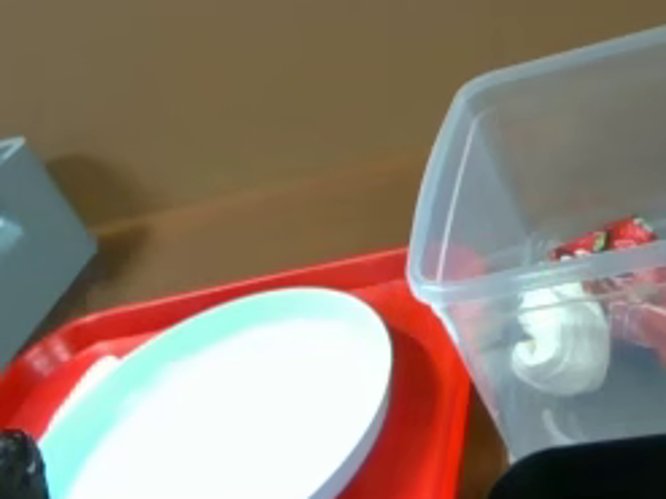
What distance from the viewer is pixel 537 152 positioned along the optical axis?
424 mm

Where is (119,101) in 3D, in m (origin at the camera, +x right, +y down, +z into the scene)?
(-0.158, -0.113, 0.682)

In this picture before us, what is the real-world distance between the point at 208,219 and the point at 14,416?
202mm

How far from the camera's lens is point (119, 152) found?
0.708 m

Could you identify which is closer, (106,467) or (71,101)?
(106,467)

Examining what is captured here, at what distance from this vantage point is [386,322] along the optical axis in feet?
1.520

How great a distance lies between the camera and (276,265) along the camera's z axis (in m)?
0.573

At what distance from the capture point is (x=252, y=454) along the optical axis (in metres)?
0.417

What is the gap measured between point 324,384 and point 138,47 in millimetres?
333

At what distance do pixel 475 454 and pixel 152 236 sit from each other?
0.397 metres

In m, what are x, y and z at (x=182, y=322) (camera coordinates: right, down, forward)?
(-0.080, 0.038, 0.503)

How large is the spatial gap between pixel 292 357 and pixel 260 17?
0.266m

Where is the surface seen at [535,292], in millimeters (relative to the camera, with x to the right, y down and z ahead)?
(66, 14, 279)

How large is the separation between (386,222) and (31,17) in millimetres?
311

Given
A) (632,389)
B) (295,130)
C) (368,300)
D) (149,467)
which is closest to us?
(632,389)

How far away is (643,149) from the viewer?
16.33 inches

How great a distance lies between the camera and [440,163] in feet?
1.168

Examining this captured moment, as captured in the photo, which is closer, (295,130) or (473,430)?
(473,430)

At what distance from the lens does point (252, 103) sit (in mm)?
654

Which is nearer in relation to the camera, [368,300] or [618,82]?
[618,82]

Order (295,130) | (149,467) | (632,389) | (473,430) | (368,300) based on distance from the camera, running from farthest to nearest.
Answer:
(295,130)
(368,300)
(149,467)
(473,430)
(632,389)

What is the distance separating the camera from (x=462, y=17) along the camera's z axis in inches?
22.60

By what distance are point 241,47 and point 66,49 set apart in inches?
5.34
